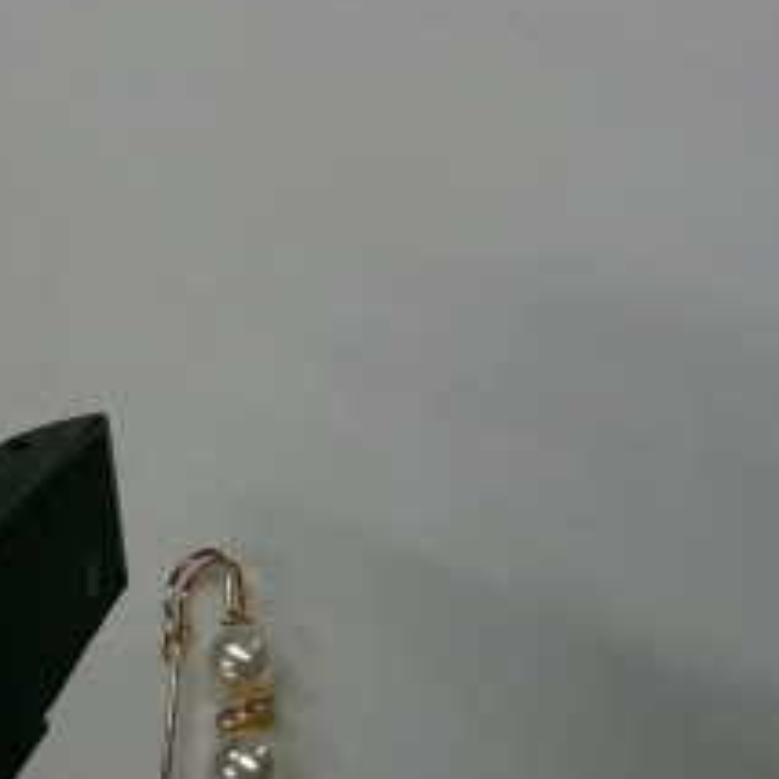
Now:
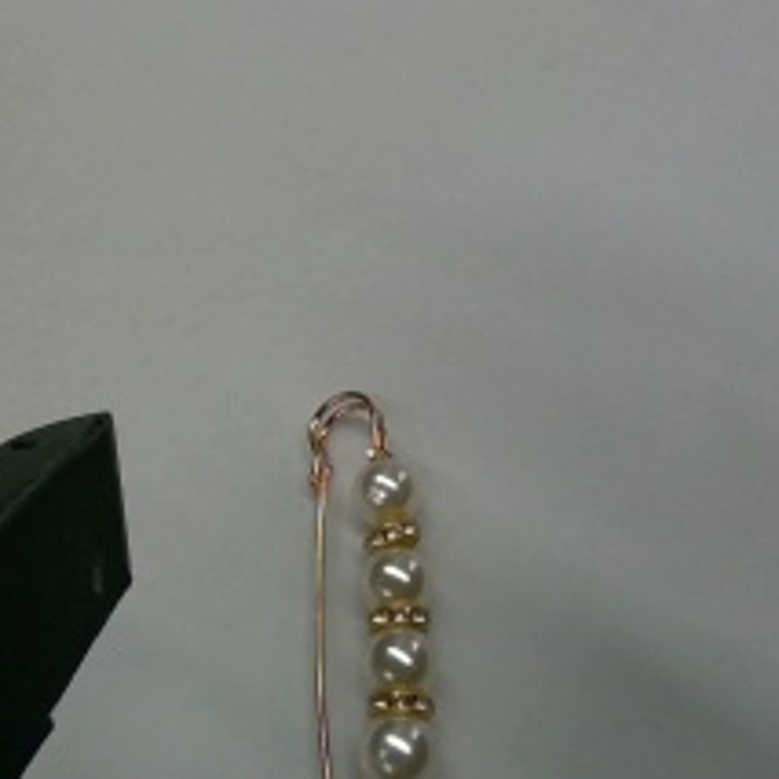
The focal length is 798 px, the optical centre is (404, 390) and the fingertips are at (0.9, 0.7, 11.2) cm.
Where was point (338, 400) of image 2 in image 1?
[191, 561]
